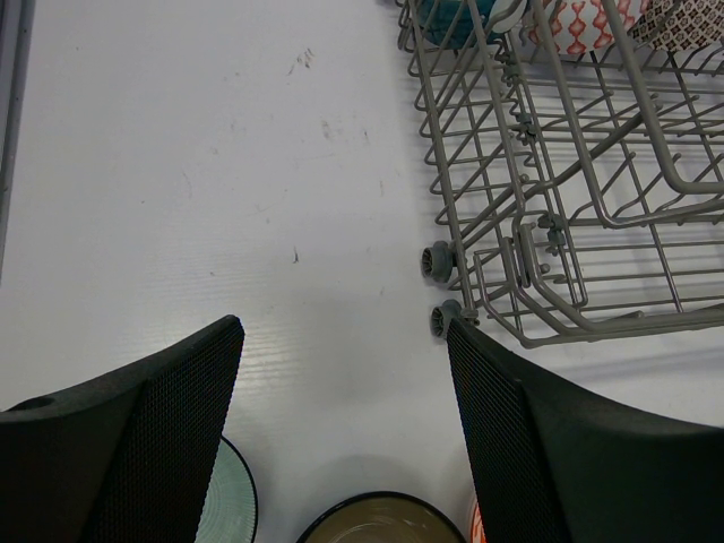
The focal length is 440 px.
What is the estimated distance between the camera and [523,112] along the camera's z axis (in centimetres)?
44.4

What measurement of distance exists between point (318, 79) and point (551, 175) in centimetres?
24.3

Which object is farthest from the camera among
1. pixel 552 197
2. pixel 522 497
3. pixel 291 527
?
pixel 552 197

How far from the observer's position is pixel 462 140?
44.1 centimetres

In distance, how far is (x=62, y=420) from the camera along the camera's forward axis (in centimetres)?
6.3

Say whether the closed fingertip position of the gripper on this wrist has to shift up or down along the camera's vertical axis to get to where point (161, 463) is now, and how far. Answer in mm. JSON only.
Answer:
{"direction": "down", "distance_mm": 22}

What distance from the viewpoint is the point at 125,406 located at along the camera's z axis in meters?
0.078

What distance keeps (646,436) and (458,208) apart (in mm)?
386

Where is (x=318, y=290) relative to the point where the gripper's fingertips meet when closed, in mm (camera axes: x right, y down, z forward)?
(-29, -4, 224)

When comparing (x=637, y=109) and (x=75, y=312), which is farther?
(x=637, y=109)

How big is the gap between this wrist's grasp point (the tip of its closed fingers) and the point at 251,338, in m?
0.219

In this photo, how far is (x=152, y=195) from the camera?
37.2 centimetres

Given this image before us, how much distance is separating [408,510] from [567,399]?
233 millimetres

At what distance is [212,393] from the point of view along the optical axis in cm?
12.1

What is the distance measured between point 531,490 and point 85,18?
1.724 ft

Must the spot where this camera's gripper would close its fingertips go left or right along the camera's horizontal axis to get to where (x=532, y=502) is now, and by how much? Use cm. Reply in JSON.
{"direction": "right", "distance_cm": 3.6}

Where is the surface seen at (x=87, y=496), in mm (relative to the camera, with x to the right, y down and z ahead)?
(-42, 34, 68)

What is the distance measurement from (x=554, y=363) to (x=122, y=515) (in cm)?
38.3

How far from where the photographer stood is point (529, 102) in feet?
1.325

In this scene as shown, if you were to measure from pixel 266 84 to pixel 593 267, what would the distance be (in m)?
0.366

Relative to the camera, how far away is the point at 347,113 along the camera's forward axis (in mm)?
436

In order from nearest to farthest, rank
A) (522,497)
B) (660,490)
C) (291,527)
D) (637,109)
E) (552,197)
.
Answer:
(660,490)
(522,497)
(291,527)
(552,197)
(637,109)

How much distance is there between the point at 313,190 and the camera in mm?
402

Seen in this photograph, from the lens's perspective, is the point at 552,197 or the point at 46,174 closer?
the point at 46,174

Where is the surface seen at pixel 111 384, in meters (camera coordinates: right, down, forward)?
(-0.049, 0.022, 0.087)

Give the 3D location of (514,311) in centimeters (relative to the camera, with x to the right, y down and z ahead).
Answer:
(12.8, 3.1, 36.8)

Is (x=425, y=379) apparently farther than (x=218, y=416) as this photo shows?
Yes
